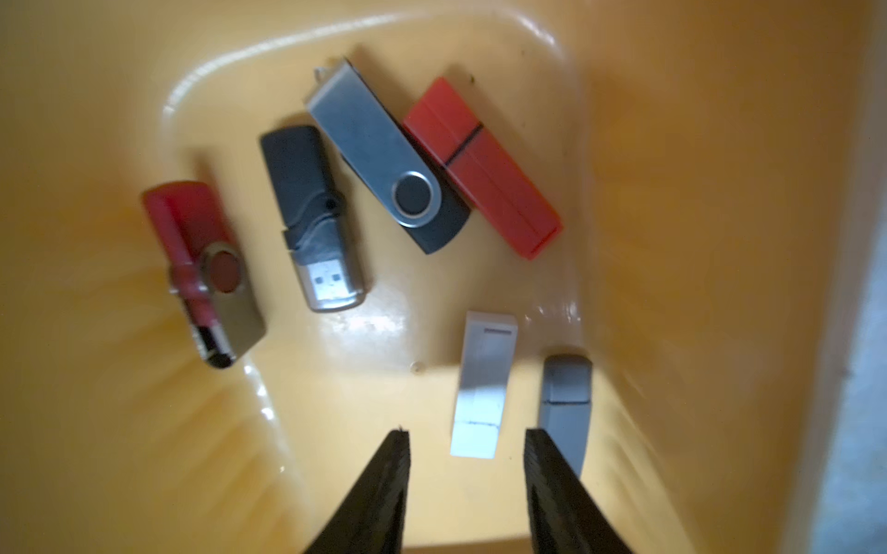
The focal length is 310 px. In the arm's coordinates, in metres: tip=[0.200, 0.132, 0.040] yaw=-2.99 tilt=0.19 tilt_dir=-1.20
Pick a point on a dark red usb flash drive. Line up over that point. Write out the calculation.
Dark red usb flash drive: pixel (441, 123)
Spot straight below the gripper: (458, 399)
Offset right in the picture ~ -0.005 m
Offset up in the picture ~ 0.088 m
Picture right, in the arm's axes = (cos(yaw), sin(yaw)) = (cos(-2.99), sin(-2.99)) = (-0.989, -0.151)
Picture up, in the arm's axes = (-sin(yaw), cos(yaw)) = (0.151, -0.989)
Move = offset right * picture right + offset up * picture up = -0.005 * (-0.989, -0.151) + 0.088 * (0.151, -0.989) = (0.018, -0.086) m
Target = tip + move = (0.200, 0.132) + (0.018, -0.086) = (0.218, 0.046) m
Distance to move = sqrt(0.018**2 + (-0.086)**2) = 0.088 m
Lined up before moving (within 0.02 m)? 0.088 >= 0.02, so no
